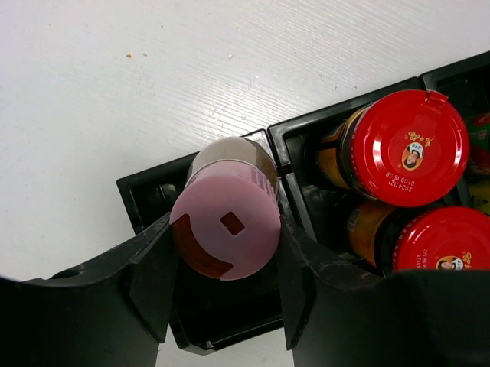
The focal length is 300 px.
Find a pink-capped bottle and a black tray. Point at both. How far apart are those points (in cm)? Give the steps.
Pink-capped bottle: pixel (226, 225), depth ≈ 12.5 cm
Black tray: pixel (145, 200), depth ≈ 24.1 cm
Gap in the image plane ≈ 7.0 cm
Depth gap = 24.1 − 12.5 = 11.6 cm
Distance = √(gap in the image plane² + depth gap²) = √(7.0² + 11.6²) = 13.5 cm
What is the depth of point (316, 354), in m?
0.061
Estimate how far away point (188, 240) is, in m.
0.127
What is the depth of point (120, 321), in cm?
6.3
